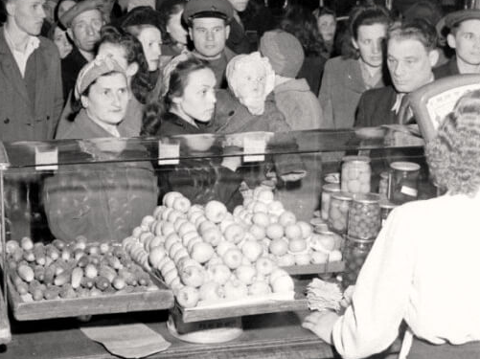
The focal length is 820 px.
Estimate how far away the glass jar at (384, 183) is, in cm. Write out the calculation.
Endpoints: (385, 171), (383, 199)
Real size: about 11.9 cm
Apparent size = sqrt((385 - 383)^2 + (199 - 171)^2) = 28 px
Distance from the camera = focal length * real size / apparent size = 820 * 11.9 / 28 = 348.5 cm
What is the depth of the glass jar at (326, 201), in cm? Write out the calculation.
Endpoints: (338, 184), (322, 219)
Real size: about 16.6 cm
Apparent size = sqrt((338 - 322)^2 + (219 - 184)^2) = 38 px
Distance from the camera = focal length * real size / apparent size = 820 * 16.6 / 38 = 358.2 cm
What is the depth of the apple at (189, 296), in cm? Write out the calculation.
Endpoints: (176, 297), (199, 297)
Real size: about 8.0 cm
Apparent size = 199 - 176 = 23 px
Distance from the camera = focal length * real size / apparent size = 820 * 8.0 / 23 = 285.2 cm
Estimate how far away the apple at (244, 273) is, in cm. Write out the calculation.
Endpoints: (234, 273), (256, 273)
Real size: about 7.8 cm
Apparent size = 256 - 234 = 22 px
Distance from the camera = focal length * real size / apparent size = 820 * 7.8 / 22 = 290.7 cm
